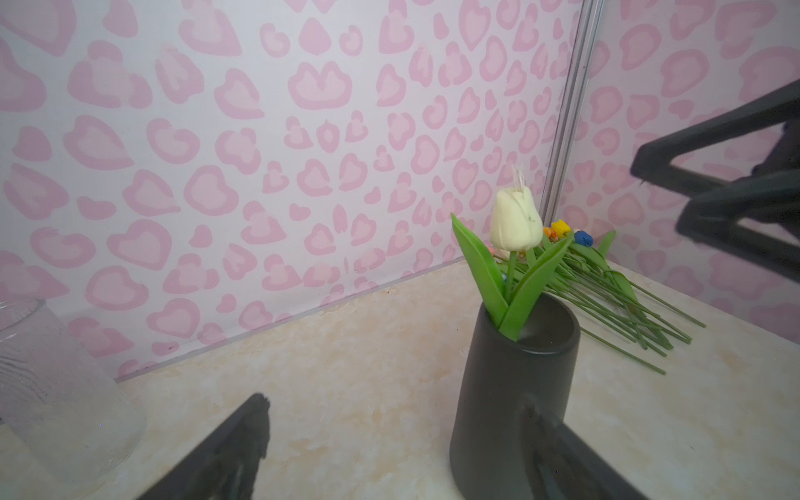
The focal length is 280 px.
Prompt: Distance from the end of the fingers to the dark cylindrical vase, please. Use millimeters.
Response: Straight-line range from the fingertips to the dark cylindrical vase: 139mm.

